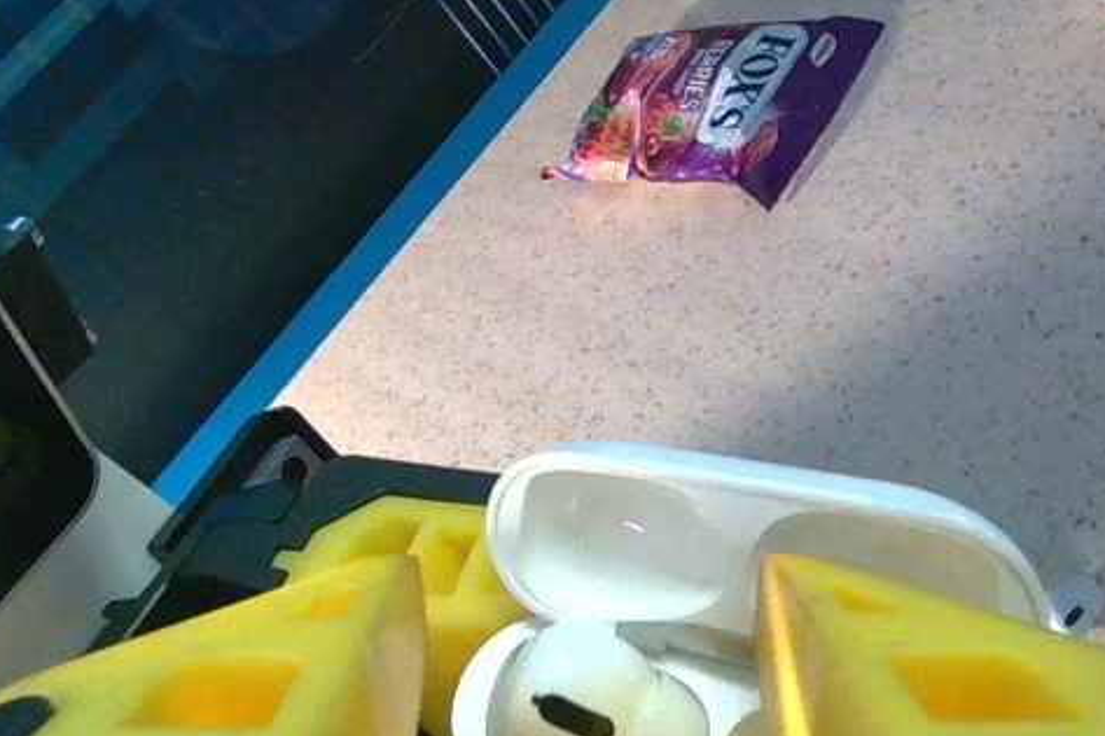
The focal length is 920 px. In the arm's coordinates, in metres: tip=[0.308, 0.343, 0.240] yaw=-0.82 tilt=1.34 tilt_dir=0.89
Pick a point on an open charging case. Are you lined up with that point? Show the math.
Open charging case: at (631, 531)
Spot straight below the gripper: (625, 633)
Offset right in the image ≈ 0.003 m
Offset up in the image ≈ 0.009 m
Image right, in the arm's axes = (cos(yaw), sin(yaw)) = (cos(-0.82), sin(-0.82)) = (0.682, -0.731)
Image up, in the arm's axes = (-sin(yaw), cos(yaw)) = (0.731, 0.682)
Move = offset right · image right + offset up · image up = 0.003 · (0.682, -0.731) + 0.009 · (0.731, 0.682) = (0.009, 0.004) m
Target = tip + move = (0.308, 0.343) + (0.009, 0.004) = (0.317, 0.347) m
Length of the move = √(0.009² + 0.004²) = 0.010 m
Lined up (within 0.02 m)? 0.010 < 0.02, so yes
